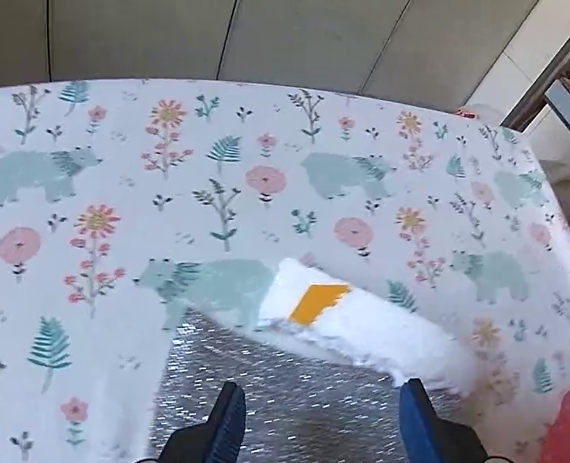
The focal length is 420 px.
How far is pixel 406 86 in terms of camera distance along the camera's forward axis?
111.8 centimetres

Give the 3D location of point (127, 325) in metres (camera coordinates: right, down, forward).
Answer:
(-0.068, 0.038, 0.168)

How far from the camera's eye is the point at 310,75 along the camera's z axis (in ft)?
3.345

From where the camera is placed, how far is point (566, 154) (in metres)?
0.874

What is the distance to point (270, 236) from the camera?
21.5 cm

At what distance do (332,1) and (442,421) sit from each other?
3.114 feet

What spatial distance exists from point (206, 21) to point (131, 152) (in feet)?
2.400

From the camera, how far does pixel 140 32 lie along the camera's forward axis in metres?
0.792

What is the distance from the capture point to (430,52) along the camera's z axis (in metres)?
1.017

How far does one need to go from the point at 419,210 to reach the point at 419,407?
18.4cm

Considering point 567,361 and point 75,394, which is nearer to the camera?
point 75,394

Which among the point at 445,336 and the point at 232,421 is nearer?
the point at 232,421

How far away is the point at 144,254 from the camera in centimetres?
19.0

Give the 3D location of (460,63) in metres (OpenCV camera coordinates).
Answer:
(0.484, -0.497, 1.065)

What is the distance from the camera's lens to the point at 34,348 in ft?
0.488

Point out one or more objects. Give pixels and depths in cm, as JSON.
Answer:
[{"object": "silver pouch", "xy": [321, 436], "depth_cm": 14.7}]

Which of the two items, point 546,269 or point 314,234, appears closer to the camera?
point 314,234

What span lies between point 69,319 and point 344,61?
99.3 centimetres
